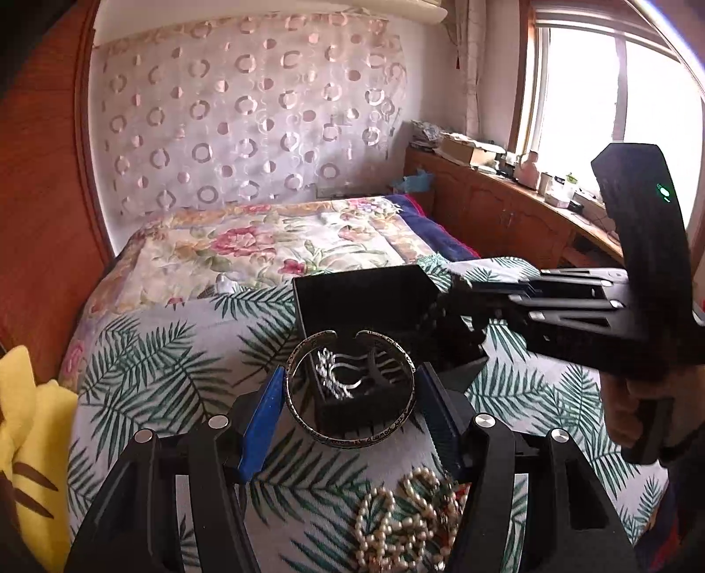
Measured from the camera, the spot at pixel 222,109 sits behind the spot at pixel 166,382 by 1131 millimetres.
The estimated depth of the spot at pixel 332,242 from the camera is 1019 millimetres.
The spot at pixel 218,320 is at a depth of 269 millimetres.
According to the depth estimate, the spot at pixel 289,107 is 1506 millimetres from the camera.
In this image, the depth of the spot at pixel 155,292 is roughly 672 millimetres.
